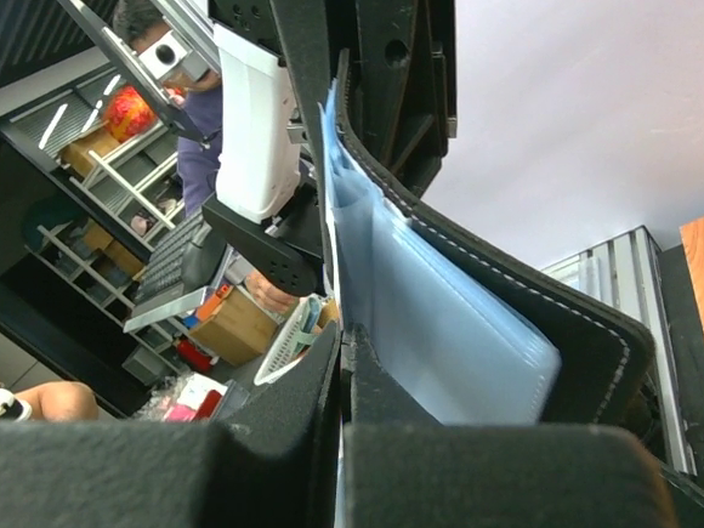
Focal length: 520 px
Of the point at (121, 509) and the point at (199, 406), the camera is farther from the point at (199, 406).
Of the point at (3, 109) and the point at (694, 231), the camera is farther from the point at (3, 109).
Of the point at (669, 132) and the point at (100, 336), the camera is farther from the point at (100, 336).
